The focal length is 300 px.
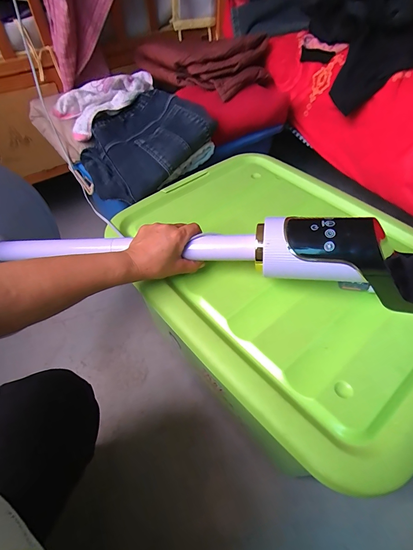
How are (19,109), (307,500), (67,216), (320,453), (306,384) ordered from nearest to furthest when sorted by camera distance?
(320,453)
(306,384)
(307,500)
(19,109)
(67,216)

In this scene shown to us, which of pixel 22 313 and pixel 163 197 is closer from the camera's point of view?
pixel 22 313

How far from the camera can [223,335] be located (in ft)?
1.38

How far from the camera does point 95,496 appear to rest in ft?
2.06

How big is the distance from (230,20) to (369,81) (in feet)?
1.89

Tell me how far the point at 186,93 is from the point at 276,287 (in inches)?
24.06

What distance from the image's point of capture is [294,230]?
1.322ft

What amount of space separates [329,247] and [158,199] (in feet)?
1.25

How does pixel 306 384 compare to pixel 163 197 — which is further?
pixel 163 197

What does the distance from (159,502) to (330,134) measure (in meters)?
1.04

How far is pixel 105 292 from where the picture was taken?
0.92 m

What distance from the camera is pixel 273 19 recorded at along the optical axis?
3.003ft

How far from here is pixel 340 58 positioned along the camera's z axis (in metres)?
0.78

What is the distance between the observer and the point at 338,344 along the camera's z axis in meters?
0.42

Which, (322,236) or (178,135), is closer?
(322,236)

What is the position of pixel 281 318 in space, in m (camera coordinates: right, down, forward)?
(0.112, 0.065, 0.446)

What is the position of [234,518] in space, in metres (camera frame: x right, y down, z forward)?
(0.056, 0.491, 0.602)

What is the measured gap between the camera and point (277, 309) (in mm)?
456

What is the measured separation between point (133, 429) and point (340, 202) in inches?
27.50

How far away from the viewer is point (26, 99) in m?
0.78

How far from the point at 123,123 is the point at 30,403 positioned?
620 mm

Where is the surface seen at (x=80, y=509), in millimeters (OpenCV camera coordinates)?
(-257, 480, 612)

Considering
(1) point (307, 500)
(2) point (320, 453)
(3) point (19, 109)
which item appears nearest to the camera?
(2) point (320, 453)
